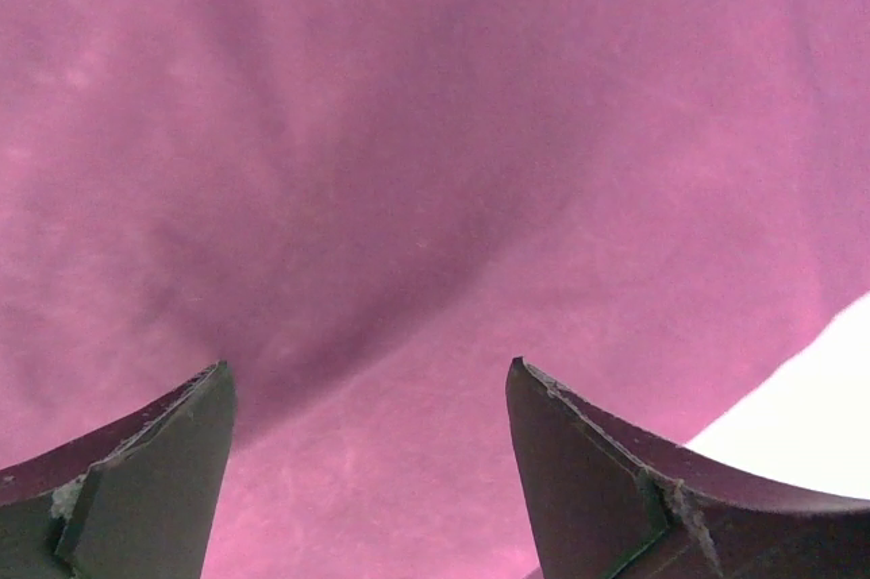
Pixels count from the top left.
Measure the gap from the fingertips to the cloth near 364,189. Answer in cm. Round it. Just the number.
5
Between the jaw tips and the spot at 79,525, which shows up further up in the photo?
the jaw tips
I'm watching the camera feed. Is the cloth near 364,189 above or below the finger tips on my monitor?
above
